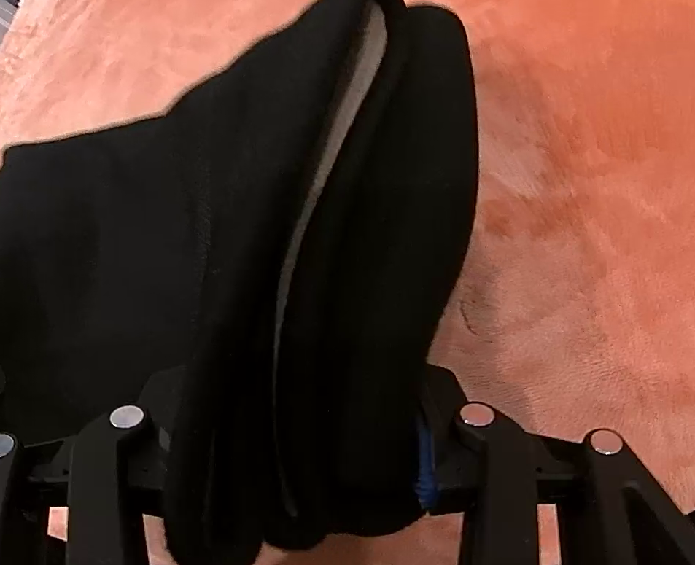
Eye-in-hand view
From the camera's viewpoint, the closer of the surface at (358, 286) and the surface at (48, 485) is the surface at (48, 485).
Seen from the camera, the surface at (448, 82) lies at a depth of 13.2 cm.
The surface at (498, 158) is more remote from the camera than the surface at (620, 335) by 3.3 cm.
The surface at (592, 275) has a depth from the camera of 14.2 cm.
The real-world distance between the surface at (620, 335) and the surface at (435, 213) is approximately 8.1 cm.
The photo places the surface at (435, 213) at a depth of 12.1 cm.
